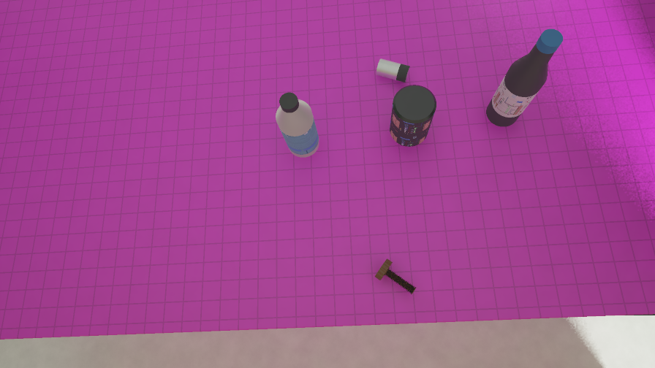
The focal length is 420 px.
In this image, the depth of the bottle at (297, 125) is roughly 704 mm.
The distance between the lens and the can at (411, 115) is 712 mm.
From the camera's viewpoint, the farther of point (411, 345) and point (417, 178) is point (411, 345).
